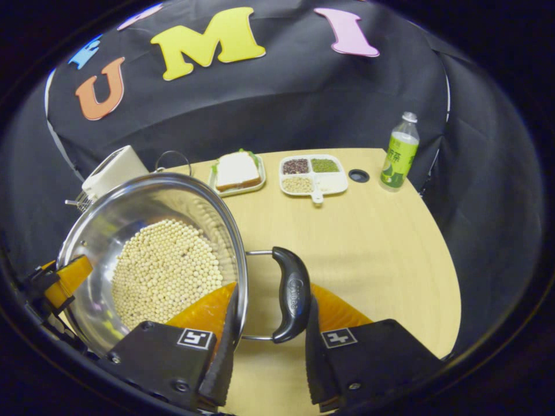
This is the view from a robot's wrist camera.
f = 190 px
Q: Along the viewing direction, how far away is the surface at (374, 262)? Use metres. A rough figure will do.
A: The camera is 0.28 m from the surface at (374, 262).
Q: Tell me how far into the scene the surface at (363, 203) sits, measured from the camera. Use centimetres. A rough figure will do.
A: Approximately 38 cm.
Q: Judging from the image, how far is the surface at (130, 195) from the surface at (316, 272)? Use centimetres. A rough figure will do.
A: Somewhere around 31 cm.
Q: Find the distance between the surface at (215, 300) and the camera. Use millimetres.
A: The depth is 102 mm.
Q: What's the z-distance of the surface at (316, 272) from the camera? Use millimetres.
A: Somewhere near 285 mm.
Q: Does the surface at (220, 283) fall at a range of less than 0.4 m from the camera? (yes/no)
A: Yes
